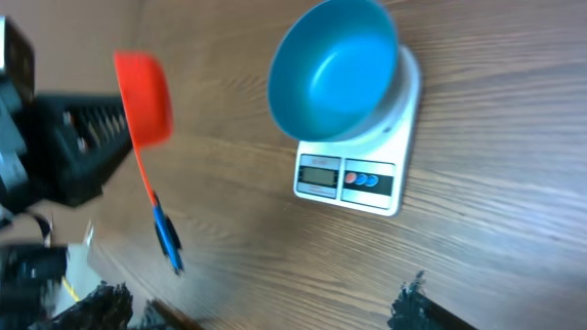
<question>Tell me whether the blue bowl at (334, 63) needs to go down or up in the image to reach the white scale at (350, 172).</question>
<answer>down</answer>
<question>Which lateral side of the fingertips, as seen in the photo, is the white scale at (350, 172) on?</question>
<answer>right</answer>
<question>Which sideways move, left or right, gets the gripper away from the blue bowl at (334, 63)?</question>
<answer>left</answer>
